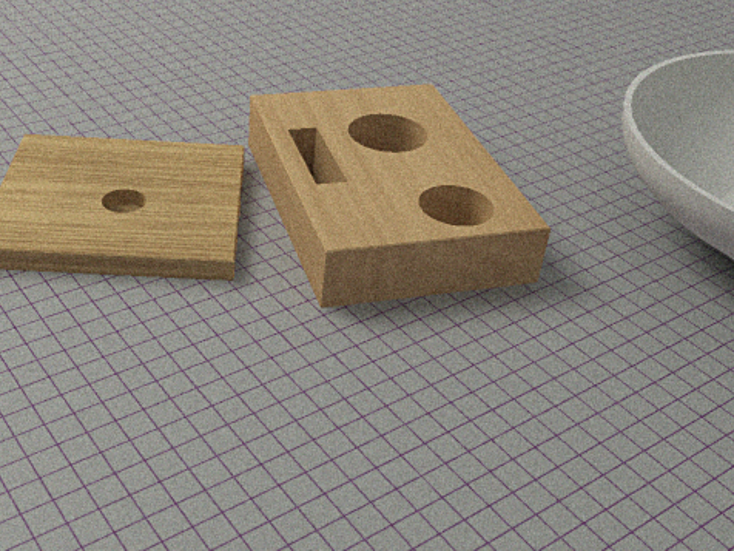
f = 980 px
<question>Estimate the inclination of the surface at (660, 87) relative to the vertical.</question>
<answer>approx. 20°</answer>
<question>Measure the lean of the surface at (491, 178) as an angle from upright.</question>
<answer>approx. 90°</answer>
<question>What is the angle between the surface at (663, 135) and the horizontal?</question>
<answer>approx. 39°</answer>
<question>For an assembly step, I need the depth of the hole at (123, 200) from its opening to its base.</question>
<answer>approx. 0.7 cm</answer>
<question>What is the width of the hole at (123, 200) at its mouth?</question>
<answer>approx. 1.6 cm</answer>
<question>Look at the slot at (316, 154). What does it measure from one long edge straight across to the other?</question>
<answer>approx. 1.2 cm</answer>
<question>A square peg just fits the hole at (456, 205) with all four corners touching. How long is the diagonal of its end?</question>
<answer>approx. 2.6 cm</answer>
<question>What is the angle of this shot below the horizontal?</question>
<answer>approx. 36°</answer>
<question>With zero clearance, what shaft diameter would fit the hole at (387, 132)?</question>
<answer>approx. 3.1 cm</answer>
